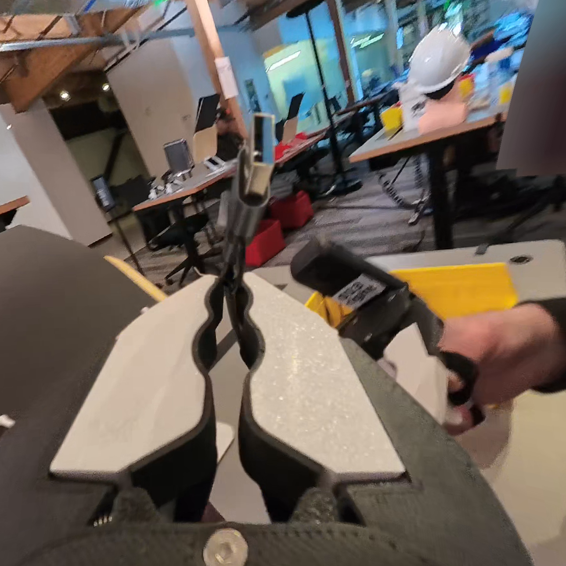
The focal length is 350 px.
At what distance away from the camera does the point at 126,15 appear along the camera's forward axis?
15.171 ft

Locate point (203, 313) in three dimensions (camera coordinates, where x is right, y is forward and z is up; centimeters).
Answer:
(-2.4, 10.1, -0.9)

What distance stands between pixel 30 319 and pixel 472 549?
542mm

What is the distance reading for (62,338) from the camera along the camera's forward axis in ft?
1.44

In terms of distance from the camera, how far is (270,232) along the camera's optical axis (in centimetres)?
324.9

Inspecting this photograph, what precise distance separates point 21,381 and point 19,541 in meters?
0.45

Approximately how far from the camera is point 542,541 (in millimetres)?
348

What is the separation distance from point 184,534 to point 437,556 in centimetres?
3.7

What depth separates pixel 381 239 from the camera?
2948mm

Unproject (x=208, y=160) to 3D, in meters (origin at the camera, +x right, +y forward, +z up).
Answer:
(-0.678, 3.037, 1.034)

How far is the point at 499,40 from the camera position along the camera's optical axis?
3.72m

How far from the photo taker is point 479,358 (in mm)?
285

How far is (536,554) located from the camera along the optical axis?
1.113 feet

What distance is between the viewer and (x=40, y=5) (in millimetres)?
2989

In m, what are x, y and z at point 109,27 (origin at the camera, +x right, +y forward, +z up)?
(-2.423, 4.759, 3.470)
